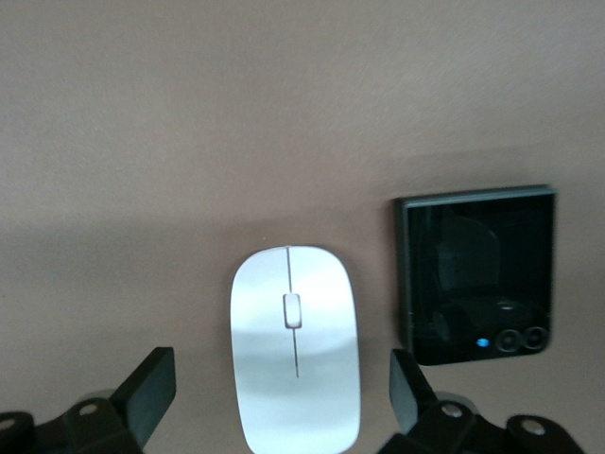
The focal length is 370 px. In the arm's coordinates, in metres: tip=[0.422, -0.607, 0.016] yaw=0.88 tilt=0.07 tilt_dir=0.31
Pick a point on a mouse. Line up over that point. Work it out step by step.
Mouse: pixel (295, 347)
Where the gripper would land: (282, 369)
Offset right in the picture ≈ 0.005 m
Offset up in the picture ≈ 0.011 m
Picture right, in the arm's axes = (cos(yaw), sin(yaw)) = (cos(0.88), sin(0.88)) = (0.637, 0.771)
Picture up, in the arm's axes = (-sin(yaw), cos(yaw)) = (-0.771, 0.637)
Move = offset right × picture right + offset up × picture up = 0.005 × (0.637, 0.771) + 0.011 × (-0.771, 0.637) = (-0.005, 0.011) m
Target = tip + move = (0.422, -0.607) + (-0.005, 0.011) = (0.417, -0.596) m
Length of the move = √((-0.005)² + 0.011²) = 0.012 m
Lined up to begin with (within 0.02 m)? 0.012 < 0.02, so yes
